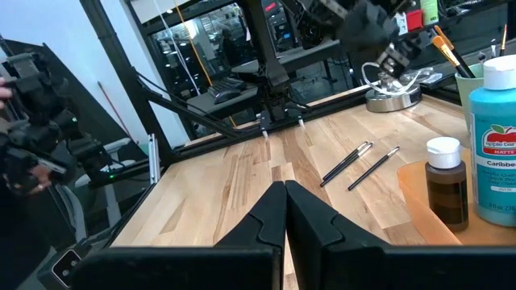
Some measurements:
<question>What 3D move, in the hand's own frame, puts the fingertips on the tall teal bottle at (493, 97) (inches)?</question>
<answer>7.2in to the right, 0.6in up and 4.8in forward.</answer>
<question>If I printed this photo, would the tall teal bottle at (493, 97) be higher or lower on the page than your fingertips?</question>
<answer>Higher.</answer>
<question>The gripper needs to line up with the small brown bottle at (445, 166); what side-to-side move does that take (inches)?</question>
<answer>6.4in to the right.</answer>
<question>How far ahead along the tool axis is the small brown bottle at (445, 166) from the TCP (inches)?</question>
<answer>5.1in.</answer>
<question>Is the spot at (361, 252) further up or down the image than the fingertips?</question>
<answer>Down.</answer>
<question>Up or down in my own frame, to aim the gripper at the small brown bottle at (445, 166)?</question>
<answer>Down.</answer>
